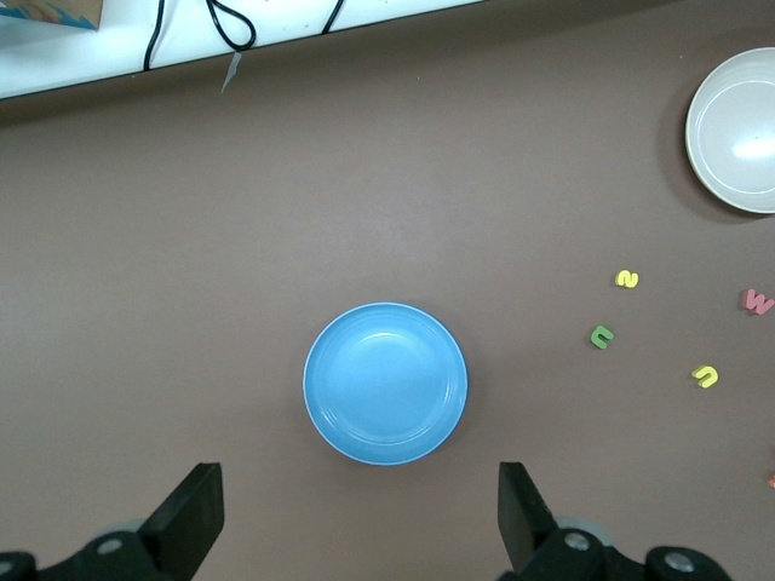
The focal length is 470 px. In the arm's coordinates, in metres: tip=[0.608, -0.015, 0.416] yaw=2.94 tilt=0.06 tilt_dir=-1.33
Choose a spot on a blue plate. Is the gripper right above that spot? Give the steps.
Blue plate: at (385, 383)
Spot straight below the gripper: (392, 333)
Error right in the picture ≈ -0.009 m
Error up in the picture ≈ -0.060 m
Picture right, in the arm's axes = (cos(yaw), sin(yaw)) = (cos(2.94), sin(2.94)) = (-0.980, 0.200)
Picture up, in the arm's axes = (-sin(yaw), cos(yaw)) = (-0.200, -0.980)
Move = error right * picture right + error up * picture up = -0.009 * (-0.980, 0.200) + (-0.060) * (-0.200, -0.980) = (0.021, 0.057) m
Target = tip + move = (0.608, -0.015) + (0.021, 0.057) = (0.629, 0.042) m
Length of the move = sqrt(0.021^2 + 0.057^2) = 0.061 m
Lined up (within 0.02 m)? 0.061 >= 0.02, so no
